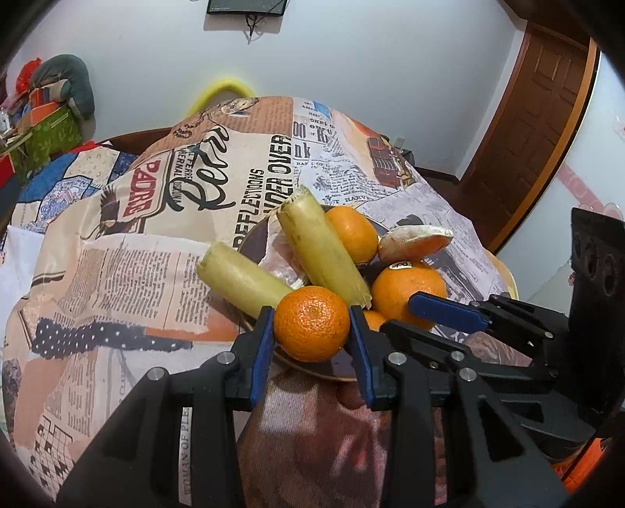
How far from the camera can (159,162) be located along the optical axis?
29.0cm

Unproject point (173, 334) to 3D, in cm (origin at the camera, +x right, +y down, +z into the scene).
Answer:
(-10.5, 6.2, 15.1)

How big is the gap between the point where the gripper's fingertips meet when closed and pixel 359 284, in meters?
0.067

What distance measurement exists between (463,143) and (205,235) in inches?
94.14

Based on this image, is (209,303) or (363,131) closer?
(209,303)

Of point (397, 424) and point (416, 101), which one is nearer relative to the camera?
point (397, 424)

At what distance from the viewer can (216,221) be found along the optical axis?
24.4 centimetres

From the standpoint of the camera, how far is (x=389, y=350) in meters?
0.083

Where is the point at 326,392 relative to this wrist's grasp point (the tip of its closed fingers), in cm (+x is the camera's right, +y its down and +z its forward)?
(1.0, 6.8, 2.4)

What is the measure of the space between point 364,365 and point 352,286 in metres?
0.106

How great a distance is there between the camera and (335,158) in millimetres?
460

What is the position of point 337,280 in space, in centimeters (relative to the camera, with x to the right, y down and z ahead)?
(1.8, 2.1, 18.0)

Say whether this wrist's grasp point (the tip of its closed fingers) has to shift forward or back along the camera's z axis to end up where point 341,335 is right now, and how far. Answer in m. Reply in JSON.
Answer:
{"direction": "back", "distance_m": 0.027}

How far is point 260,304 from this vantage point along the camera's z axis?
0.154m

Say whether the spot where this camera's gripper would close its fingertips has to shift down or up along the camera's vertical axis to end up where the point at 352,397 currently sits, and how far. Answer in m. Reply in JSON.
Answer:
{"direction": "down", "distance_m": 0.071}

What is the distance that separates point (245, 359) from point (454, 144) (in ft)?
7.818

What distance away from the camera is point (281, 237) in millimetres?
224

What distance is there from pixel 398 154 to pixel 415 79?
1.250m

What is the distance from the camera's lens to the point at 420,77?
1.229 m

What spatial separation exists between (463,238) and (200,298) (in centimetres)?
39.9

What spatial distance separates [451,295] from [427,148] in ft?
6.457

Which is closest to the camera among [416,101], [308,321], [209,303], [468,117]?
[308,321]

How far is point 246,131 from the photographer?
0.443 m

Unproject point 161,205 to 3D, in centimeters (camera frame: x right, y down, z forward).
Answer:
(-17.8, -5.5, 23.9)

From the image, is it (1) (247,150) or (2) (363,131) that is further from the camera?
(2) (363,131)

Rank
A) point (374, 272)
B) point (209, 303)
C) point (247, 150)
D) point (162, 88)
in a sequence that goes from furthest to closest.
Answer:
point (162, 88)
point (247, 150)
point (374, 272)
point (209, 303)

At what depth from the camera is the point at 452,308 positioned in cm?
13.6
